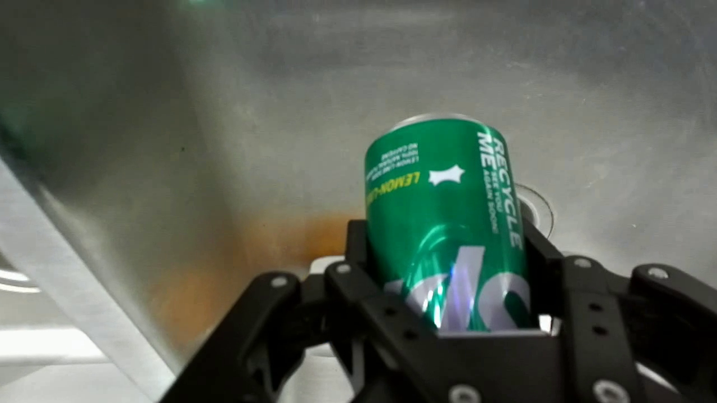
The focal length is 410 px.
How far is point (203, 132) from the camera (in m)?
0.208
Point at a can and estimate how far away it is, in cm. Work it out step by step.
Location: (437, 202)
Edges: (368, 233), (521, 216)
Size in the image = sqrt((521 - 368)^2 + (233 - 216)^2) = 154 px
True size ≈ 5.3 cm
Depth = focal length * true size / size in the image = 410 * 5.3 / 154 = 14.1 cm
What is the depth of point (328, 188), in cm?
27.7
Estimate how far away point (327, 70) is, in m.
0.217
